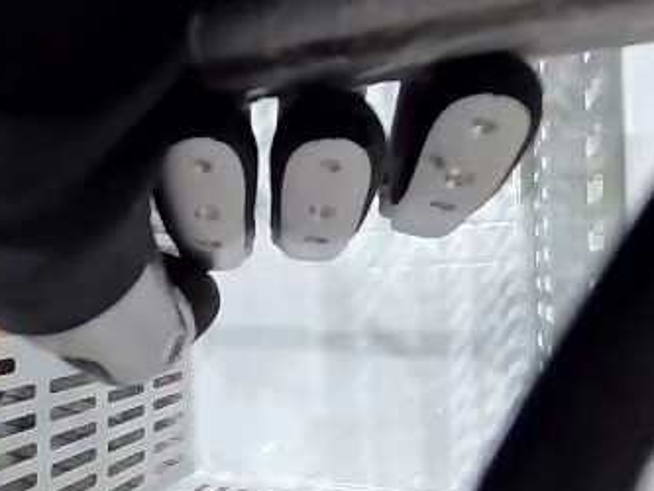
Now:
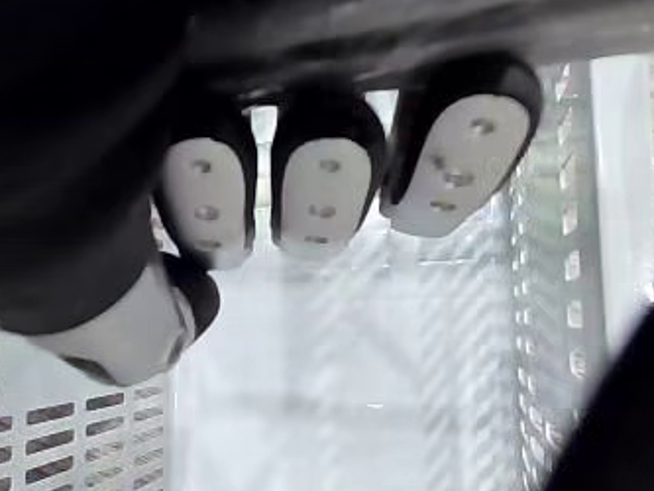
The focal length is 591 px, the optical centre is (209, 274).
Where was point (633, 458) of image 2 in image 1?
on the gripper
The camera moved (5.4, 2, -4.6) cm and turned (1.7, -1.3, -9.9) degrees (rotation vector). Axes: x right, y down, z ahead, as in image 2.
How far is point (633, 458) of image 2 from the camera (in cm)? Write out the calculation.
Same point in image 1: it moves with the camera, so can't triangulate
Depth by eye: about 4.7 cm
